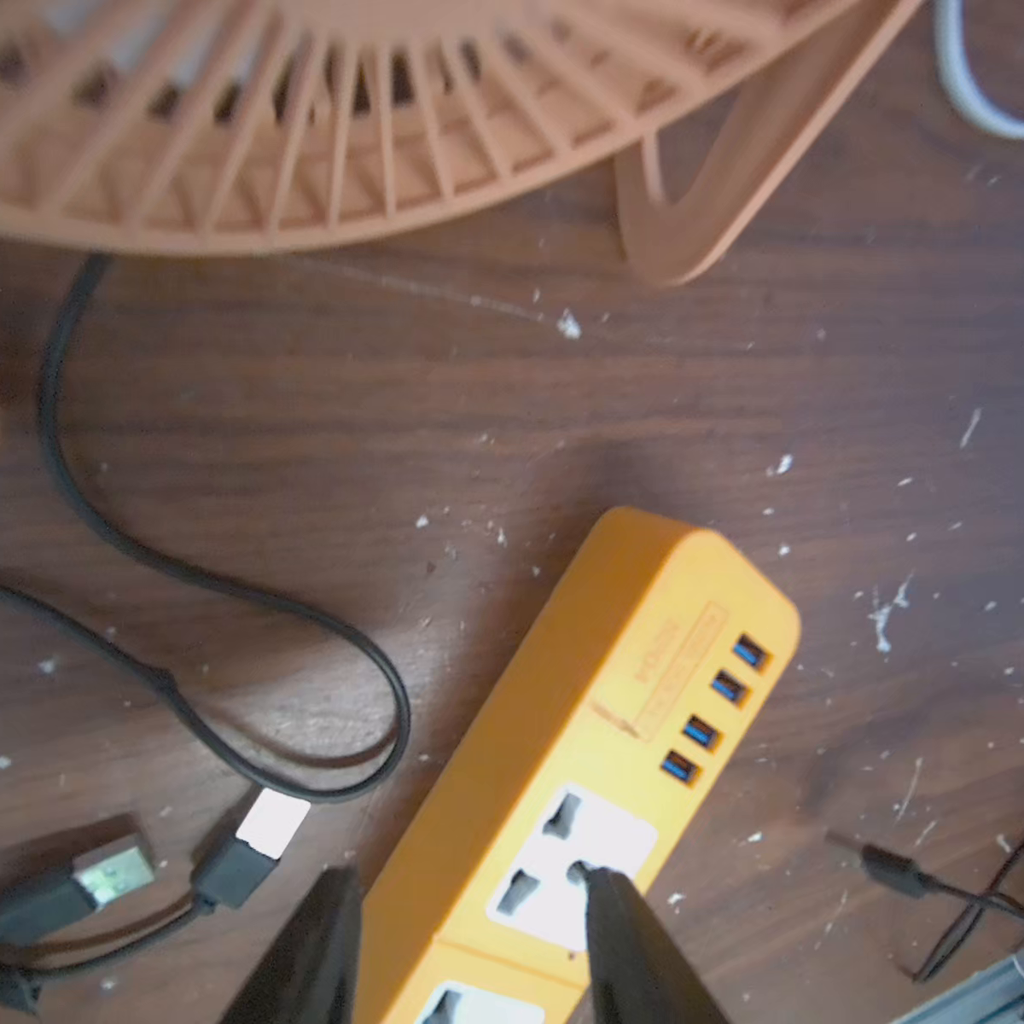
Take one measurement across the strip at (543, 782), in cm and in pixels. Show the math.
Real span ~ 5.8 cm
Opposite edges: (465, 735), (667, 859)
Span in pixels = sqrt((667 - 465)**2 + (859 - 735)**2) = 237 px
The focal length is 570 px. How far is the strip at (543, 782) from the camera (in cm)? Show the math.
Depth = focal length * real span / span in pixels = 570 * 5.8 / 237 = 13.9 cm
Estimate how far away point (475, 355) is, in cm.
13.9
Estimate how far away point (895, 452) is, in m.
0.190
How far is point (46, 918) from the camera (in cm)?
11.6
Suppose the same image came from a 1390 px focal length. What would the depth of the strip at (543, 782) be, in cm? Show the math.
Depth = focal length * real span / span in pixels = 1390 * 5.8 / 237 = 34.0 cm
